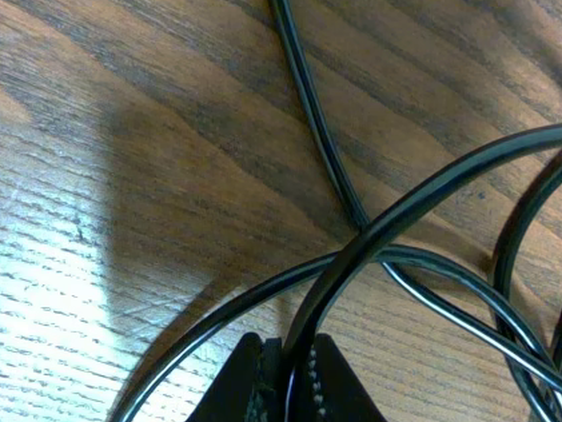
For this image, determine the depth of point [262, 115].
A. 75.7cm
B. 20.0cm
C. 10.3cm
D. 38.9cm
C.
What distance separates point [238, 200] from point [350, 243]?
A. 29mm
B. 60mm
A.
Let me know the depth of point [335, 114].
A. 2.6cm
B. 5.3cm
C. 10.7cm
C.
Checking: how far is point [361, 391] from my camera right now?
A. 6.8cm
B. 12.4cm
A.
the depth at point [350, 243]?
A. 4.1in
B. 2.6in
A.
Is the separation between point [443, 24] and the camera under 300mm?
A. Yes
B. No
A.
